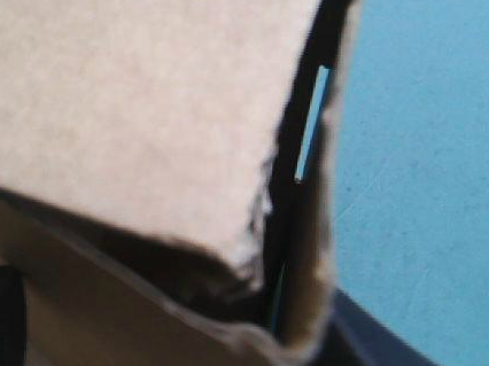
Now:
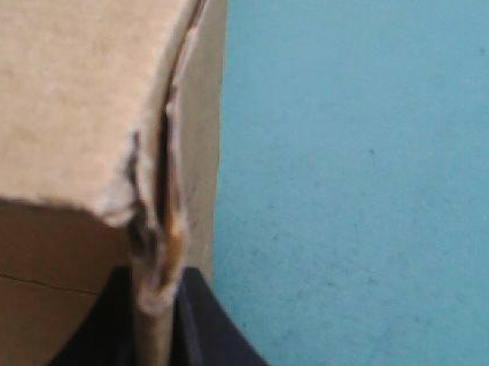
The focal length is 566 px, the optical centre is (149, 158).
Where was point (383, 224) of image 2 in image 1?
out of view
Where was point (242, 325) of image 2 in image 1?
[392, 229]
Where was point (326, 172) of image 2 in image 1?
[481, 93]
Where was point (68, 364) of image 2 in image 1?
on the gripper
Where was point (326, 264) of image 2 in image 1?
[485, 177]
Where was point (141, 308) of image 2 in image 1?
on the gripper
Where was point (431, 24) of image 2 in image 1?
out of view
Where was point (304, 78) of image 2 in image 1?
[453, 9]
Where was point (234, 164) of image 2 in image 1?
[380, 80]
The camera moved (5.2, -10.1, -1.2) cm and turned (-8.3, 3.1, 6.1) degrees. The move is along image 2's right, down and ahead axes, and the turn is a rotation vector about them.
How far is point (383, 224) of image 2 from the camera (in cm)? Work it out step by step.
Same point in image 1: out of view, so can't triangulate
Estimated depth ≈ 29.3 cm
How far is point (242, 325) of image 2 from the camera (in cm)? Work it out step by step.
Same point in image 1: (392, 229)
Lens distortion: small
With the camera's turn undone = (392, 229) rotated by (8.3, -3.1, -6.1) degrees = (357, 122)
Parallax in y = 122 - 325 = -203 px
Pixels from centre = 122 - 158 = -36 px
Depth = (focal length × move down - pixels from centre × move ahead) / parallax = (566 × (-10.1) - (-36) × (-1.2)) / (-203) = (-5716.6 - 43.2) / (-203) = -5759.8 / (-203) = 28.4 cm
